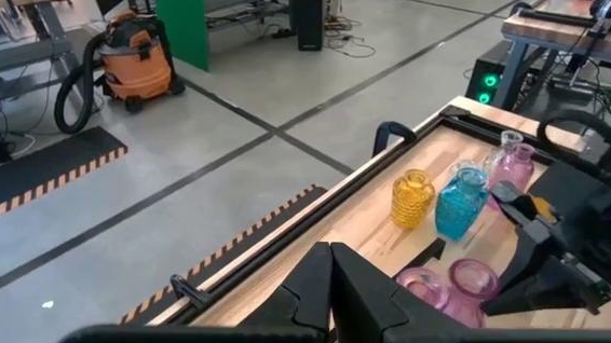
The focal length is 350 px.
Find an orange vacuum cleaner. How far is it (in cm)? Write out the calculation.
Position in the image: (139, 79)
Endpoints: (60, 87), (169, 48)
Size in the image = √((169 − 60)² + (87 − 48)²) = 116 px
Real size ≈ 86.0 cm
Depth = focal length × real size ÷ size in the image = 350 × 86.0 ÷ 116 = 259.5 cm
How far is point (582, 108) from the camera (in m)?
2.331
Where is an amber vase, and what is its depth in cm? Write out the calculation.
Position in the image: (412, 188)
Endpoints: (411, 228), (415, 169)
Size in the image = √((415 − 411)² + (228 − 169)²) = 59 px
Real size ≈ 10.9 cm
Depth = focal length × real size ÷ size in the image = 350 × 10.9 ÷ 59 = 64.7 cm
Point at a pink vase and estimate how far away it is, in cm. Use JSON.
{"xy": [473, 275], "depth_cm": 31.1}
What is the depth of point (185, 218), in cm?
188.5
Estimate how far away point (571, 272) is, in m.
0.257
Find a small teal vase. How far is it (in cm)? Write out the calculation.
Position in the image: (463, 197)
Endpoints: (442, 234), (478, 169)
Size in the image = √((478 − 442)² + (234 − 169)²) = 74 px
Real size ≈ 13.0 cm
Depth = focal length × real size ÷ size in the image = 350 × 13.0 ÷ 74 = 61.5 cm
